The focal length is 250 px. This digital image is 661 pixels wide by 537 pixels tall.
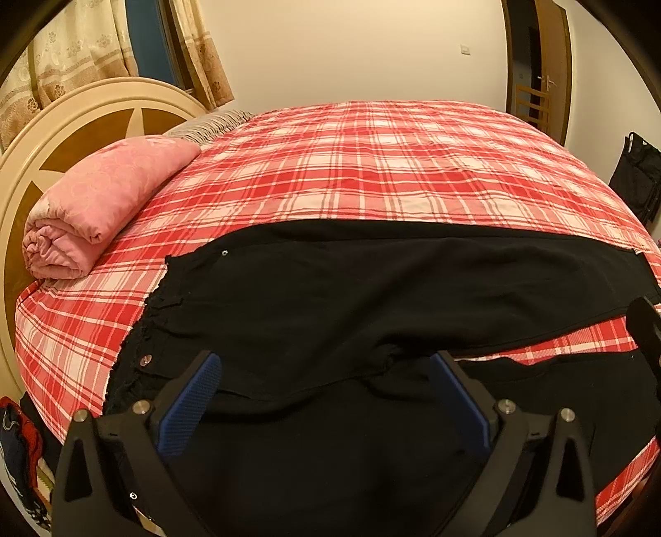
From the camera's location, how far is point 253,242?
0.28 m

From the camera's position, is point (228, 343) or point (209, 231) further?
point (209, 231)

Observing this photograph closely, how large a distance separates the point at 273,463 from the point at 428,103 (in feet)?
4.72

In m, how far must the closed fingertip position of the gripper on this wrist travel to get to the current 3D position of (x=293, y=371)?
0.06

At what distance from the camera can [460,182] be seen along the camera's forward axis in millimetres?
381

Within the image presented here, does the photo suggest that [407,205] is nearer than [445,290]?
No

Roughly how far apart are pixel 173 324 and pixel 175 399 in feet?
0.58

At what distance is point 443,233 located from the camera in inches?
10.77

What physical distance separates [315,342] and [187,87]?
1.82 metres

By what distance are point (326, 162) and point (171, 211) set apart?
0.34 metres

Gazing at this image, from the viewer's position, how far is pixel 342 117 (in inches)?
30.75

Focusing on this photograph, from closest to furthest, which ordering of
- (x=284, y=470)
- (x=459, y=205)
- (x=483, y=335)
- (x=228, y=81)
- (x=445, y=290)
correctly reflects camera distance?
(x=284, y=470)
(x=483, y=335)
(x=445, y=290)
(x=459, y=205)
(x=228, y=81)

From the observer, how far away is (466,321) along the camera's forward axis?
18.9cm

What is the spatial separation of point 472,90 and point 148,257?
2511 mm

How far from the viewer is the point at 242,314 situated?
0.22 metres

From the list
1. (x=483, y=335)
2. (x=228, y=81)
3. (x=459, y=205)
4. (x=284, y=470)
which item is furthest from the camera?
(x=228, y=81)

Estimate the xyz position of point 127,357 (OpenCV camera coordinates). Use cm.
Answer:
(-19.8, 7.7, 19.1)

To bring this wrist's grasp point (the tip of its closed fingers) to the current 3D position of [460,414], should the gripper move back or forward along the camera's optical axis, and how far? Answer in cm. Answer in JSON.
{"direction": "back", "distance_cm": 5.7}

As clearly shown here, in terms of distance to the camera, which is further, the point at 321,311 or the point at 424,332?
the point at 321,311

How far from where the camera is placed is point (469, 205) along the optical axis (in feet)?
1.09

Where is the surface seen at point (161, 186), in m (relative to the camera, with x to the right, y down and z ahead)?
(-0.469, -0.276, 0.589)

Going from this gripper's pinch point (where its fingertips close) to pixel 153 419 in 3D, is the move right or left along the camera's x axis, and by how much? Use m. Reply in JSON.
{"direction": "left", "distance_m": 0.055}

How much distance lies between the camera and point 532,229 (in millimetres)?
276

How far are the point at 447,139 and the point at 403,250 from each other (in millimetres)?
527

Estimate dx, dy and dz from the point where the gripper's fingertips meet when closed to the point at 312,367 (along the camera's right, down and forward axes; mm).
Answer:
(-7, 28, 46)

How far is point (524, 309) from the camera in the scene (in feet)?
0.61

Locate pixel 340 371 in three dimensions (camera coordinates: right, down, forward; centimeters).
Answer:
(1.2, 6.4, 17.2)
